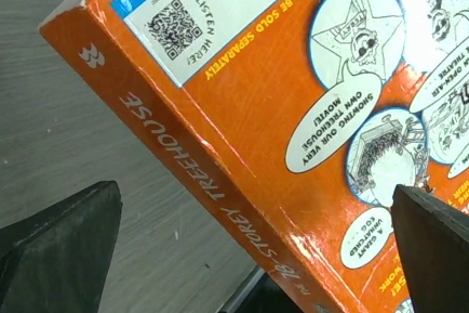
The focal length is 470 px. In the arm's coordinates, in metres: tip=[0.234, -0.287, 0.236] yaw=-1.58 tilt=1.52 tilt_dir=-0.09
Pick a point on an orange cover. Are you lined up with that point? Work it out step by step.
Orange cover: at (298, 46)
Where the gripper would land, going straight down: (252, 194)
Error right in the picture ~ -0.023 m (measured in the arm's xy plane; from this camera angle, the point appears right of the landing spot)
Error up in the picture ~ 0.032 m
Picture right, in the arm's axes = (cos(yaw), sin(yaw)) = (cos(-1.58), sin(-1.58)) = (-0.009, -1.000)
Picture up, in the arm's axes = (-sin(yaw), cos(yaw)) = (1.000, -0.009)
Move = error right * picture right + error up * picture up = -0.023 * (-0.009, -1.000) + 0.032 * (1.000, -0.009) = (0.032, 0.023) m
New position = tip + move = (0.234, -0.287) + (0.032, 0.023) = (0.266, -0.264) m
Distance to move = sqrt(0.032**2 + 0.023**2) = 0.039 m
Lined up (within 0.02 m)? 0.039 >= 0.02, so no
